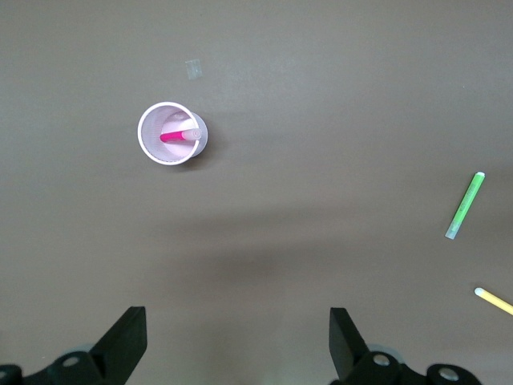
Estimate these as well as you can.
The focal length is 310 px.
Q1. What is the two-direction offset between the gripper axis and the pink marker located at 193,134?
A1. left by 8.4 centimetres, up by 12.5 centimetres

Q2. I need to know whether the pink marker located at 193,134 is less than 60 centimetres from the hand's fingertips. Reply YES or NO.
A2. YES

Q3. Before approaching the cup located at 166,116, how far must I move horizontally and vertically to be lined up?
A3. left by 14.5 centimetres, up by 16.3 centimetres

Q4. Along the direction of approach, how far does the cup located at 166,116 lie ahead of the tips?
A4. about 36.8 centimetres

